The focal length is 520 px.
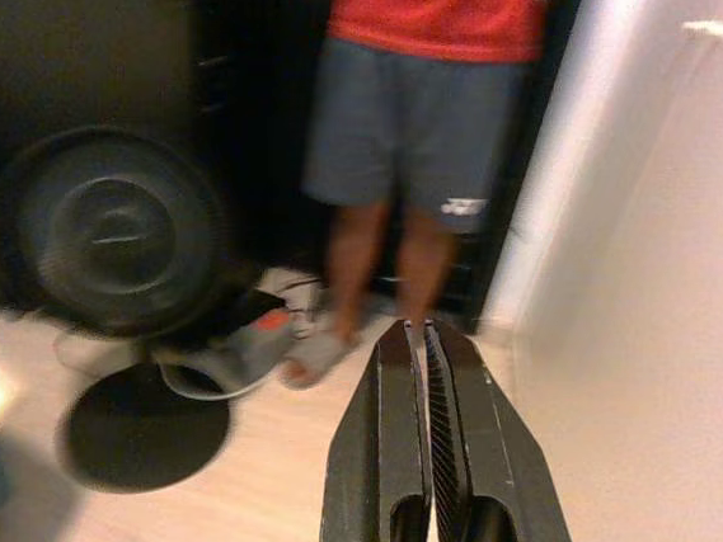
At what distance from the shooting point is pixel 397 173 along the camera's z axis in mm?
1043

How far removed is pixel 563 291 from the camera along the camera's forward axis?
1.091 meters

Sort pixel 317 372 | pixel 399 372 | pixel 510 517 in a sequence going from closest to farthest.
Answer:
pixel 510 517 → pixel 399 372 → pixel 317 372

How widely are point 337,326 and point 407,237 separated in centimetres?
30.4

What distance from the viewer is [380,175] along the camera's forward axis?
1032 millimetres

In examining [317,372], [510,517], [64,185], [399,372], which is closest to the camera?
[510,517]

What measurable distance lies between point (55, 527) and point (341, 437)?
1.056 m

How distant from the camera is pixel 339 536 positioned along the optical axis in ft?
0.207

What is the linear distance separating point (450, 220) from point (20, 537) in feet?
3.096

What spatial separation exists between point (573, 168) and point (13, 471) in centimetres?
131.7

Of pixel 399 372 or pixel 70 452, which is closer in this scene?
pixel 399 372

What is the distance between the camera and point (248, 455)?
1.056m

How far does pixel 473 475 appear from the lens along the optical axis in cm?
7.0

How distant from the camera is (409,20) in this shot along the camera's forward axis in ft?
2.832

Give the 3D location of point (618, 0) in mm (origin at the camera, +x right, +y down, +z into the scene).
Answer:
(516, -543, 1020)

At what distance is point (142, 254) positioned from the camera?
0.846 meters

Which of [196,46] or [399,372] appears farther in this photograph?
[196,46]

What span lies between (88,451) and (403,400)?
1.108 m

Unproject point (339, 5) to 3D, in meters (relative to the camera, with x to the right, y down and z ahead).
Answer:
(-0.037, -0.471, 0.911)

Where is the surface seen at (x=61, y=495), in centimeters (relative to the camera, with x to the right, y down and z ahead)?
(-54.3, 40.8, 93.9)

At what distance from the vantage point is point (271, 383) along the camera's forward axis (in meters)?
1.236

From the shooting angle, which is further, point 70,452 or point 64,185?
point 70,452

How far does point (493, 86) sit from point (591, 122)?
36.8 cm
